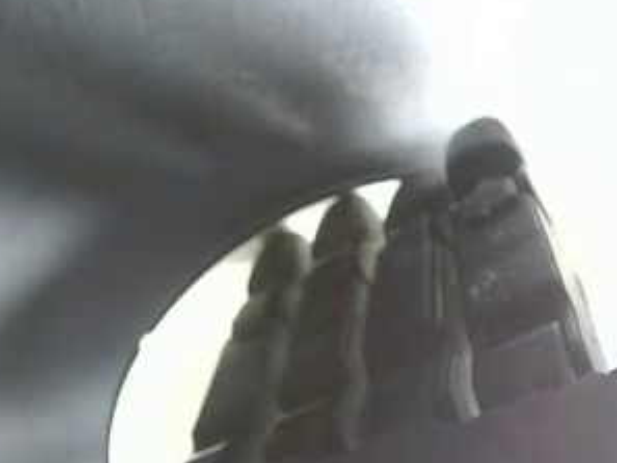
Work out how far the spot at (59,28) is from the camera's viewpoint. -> The camera is 13.5 cm from the spot at (59,28).
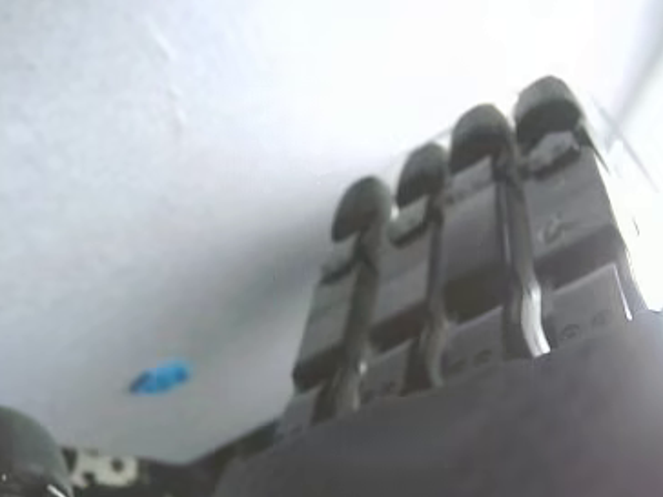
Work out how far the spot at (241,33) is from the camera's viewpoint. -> The camera is 27.6 cm from the spot at (241,33).
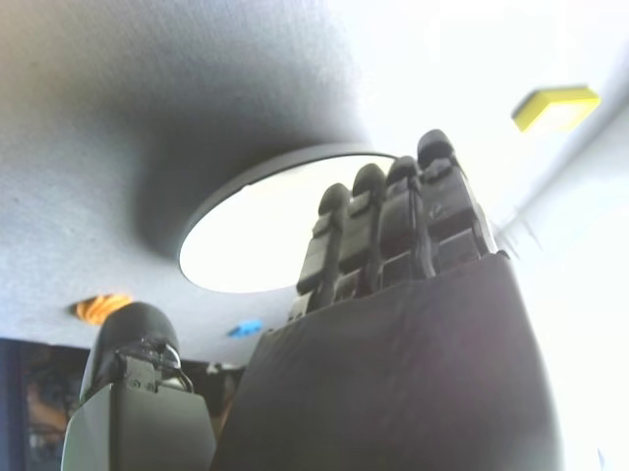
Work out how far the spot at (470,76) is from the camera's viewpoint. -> The camera is 20.5 cm from the spot at (470,76).
